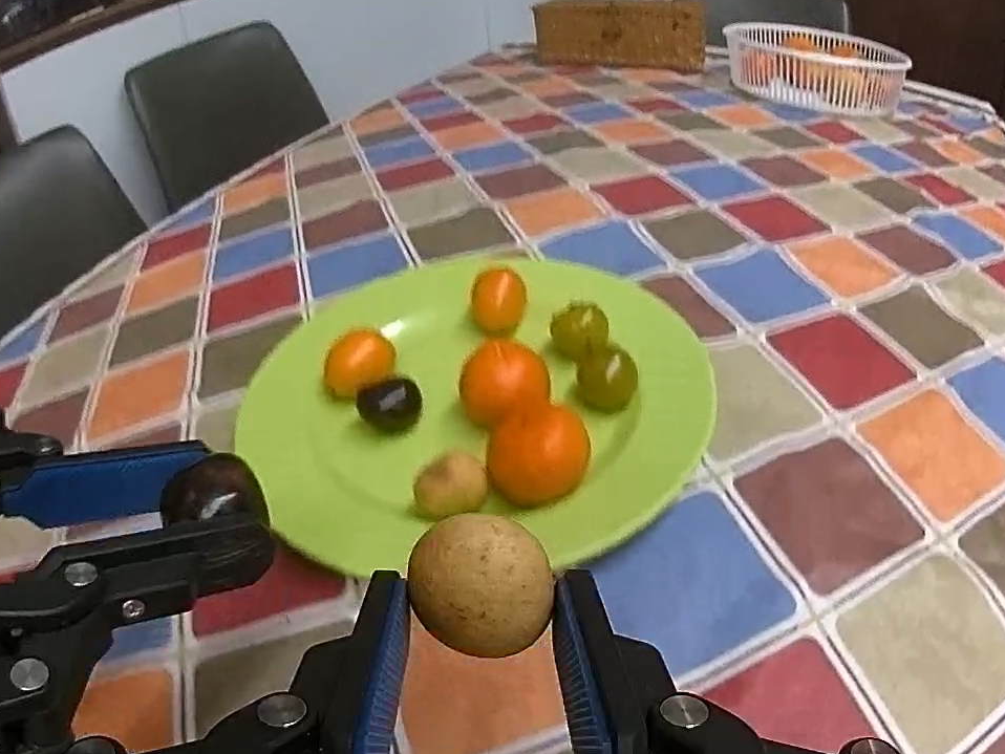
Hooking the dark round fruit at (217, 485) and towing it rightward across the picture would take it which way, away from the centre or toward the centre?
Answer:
Toward the centre
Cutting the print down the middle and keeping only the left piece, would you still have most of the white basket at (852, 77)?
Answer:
No
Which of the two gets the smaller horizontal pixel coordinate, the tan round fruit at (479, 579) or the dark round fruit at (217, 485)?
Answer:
The dark round fruit
